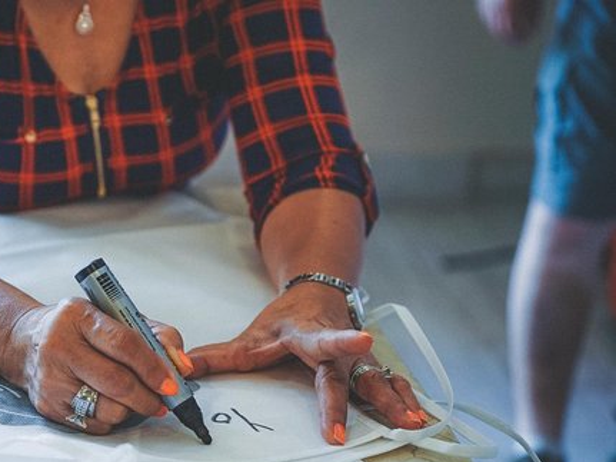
I'd like the distance from the camera to the watch. Answer in cm. No need to be exact. Digits only.
113
